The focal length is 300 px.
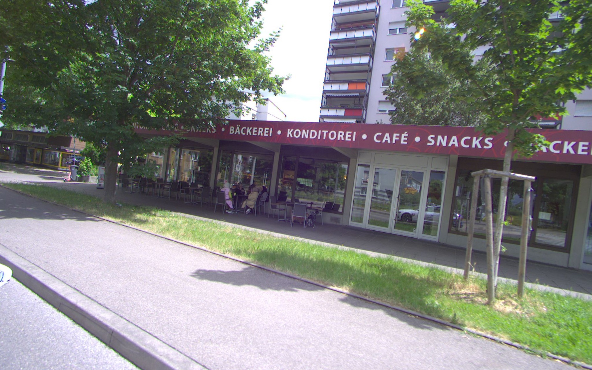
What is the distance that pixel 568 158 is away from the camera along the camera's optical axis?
7.26 meters

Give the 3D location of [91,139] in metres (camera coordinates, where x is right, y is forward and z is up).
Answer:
(-6.12, 9.03, 1.53)

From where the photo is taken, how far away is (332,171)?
17587 mm

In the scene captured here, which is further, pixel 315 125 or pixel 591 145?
pixel 315 125

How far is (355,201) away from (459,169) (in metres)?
3.97

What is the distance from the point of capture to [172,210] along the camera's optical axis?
12033mm

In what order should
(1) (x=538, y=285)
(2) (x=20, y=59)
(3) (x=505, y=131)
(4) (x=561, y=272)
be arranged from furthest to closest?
(4) (x=561, y=272) → (2) (x=20, y=59) → (1) (x=538, y=285) → (3) (x=505, y=131)

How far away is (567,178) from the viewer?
938cm

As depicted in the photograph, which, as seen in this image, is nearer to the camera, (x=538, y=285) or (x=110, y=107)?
(x=538, y=285)

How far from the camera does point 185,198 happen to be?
16.4 meters

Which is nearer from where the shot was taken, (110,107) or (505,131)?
(505,131)

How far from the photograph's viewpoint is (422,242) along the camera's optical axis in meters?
10.8

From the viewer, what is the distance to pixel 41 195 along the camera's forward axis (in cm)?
1087

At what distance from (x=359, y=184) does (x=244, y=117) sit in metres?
5.48

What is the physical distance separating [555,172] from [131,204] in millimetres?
14801

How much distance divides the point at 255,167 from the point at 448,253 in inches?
574

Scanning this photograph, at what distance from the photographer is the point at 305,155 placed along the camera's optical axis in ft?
43.9

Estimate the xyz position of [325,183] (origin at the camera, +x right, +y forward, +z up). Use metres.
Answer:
(1.78, 19.16, 0.58)

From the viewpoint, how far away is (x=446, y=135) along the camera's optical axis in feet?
27.6

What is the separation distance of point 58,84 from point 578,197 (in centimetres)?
1486

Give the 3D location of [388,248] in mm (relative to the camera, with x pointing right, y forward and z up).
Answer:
(2734, 9115, -1591)

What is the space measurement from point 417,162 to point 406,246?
327cm

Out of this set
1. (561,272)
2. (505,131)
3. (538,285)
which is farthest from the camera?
(561,272)
